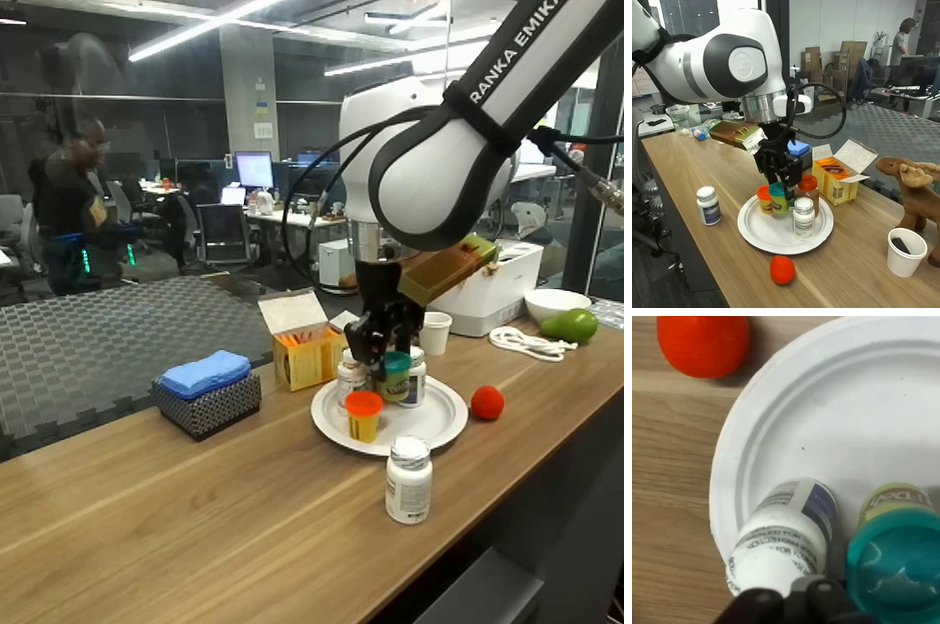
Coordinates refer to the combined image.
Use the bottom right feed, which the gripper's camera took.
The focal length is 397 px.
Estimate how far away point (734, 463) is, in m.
0.23
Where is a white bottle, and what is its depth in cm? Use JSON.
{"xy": [787, 530], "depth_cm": 17.8}
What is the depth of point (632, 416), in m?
0.25
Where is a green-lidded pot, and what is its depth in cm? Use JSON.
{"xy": [914, 558], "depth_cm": 15.8}
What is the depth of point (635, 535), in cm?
28.0
